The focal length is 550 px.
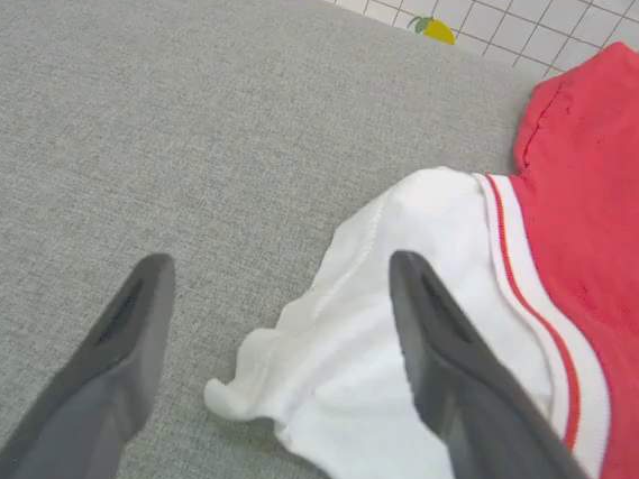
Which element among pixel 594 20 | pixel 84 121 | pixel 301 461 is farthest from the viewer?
pixel 594 20

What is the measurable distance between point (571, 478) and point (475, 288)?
0.463ft

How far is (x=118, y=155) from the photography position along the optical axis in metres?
0.217

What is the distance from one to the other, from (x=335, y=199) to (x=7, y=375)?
0.453 feet

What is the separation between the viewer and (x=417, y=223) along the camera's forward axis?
211 mm

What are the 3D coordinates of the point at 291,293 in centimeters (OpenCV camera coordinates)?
(-1.0, 1.8, 19.3)

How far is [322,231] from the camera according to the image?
217 millimetres

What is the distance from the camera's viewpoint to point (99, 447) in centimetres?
7.1

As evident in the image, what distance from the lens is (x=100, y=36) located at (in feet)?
0.903

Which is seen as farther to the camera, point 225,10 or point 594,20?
point 594,20

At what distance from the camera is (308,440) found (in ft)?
0.518

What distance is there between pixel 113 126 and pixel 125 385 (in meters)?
0.176

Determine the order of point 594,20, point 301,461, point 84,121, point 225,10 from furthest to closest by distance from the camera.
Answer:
point 594,20 → point 225,10 → point 84,121 → point 301,461

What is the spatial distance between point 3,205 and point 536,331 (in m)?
0.192

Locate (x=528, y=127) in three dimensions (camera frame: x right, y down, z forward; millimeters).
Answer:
(110, -60, 302)

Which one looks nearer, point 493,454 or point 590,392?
point 493,454

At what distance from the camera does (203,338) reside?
173 millimetres

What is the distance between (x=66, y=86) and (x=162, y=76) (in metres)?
0.045

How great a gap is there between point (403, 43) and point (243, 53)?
129 millimetres

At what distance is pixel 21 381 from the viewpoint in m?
0.149

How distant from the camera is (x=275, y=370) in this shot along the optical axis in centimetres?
16.2

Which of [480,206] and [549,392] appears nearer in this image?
[549,392]

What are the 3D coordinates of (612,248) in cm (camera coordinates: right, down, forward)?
(12.2, 0.3, 24.2)
